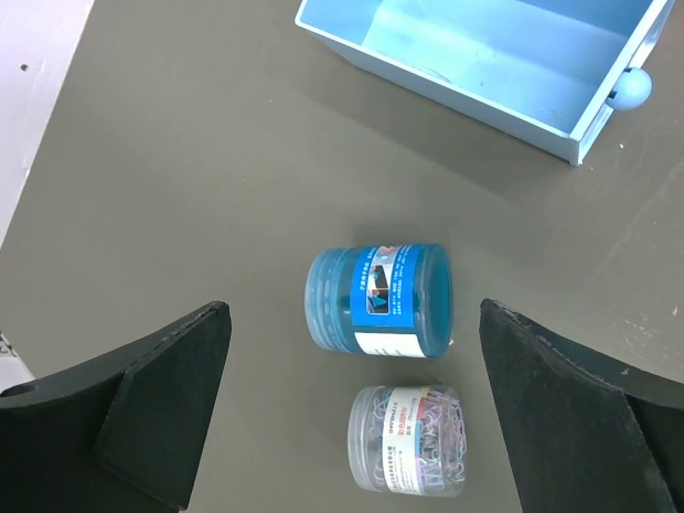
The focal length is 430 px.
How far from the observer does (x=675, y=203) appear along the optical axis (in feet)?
0.721

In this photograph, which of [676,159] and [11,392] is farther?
[676,159]

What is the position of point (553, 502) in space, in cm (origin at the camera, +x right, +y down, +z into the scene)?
(4.7, 5.4, 9.3)

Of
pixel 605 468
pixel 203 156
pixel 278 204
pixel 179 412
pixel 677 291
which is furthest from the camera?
pixel 203 156

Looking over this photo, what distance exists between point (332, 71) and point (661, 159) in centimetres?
21.4

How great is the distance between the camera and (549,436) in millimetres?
94

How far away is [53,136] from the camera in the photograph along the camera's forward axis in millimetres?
464

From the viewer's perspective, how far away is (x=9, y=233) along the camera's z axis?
501mm

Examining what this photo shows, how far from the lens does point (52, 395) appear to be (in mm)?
72

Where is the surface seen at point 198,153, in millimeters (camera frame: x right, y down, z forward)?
(-123, -88, 370)

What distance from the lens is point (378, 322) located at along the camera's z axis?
8.91 inches

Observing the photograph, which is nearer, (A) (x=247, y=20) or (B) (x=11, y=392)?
(B) (x=11, y=392)

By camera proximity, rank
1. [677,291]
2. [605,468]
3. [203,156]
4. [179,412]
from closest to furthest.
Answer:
1. [605,468]
2. [179,412]
3. [677,291]
4. [203,156]

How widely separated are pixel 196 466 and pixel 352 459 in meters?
0.139

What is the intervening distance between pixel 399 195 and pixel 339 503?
0.222m

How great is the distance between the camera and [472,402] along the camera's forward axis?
10.44 inches

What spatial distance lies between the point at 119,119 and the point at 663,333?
464 mm

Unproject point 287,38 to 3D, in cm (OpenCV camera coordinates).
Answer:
(-4.2, -16.8, 33.0)

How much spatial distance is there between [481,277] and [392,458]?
0.117m

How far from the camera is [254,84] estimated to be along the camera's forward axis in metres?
0.344

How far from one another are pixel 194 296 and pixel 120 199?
0.132 meters

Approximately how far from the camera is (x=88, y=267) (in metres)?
0.435
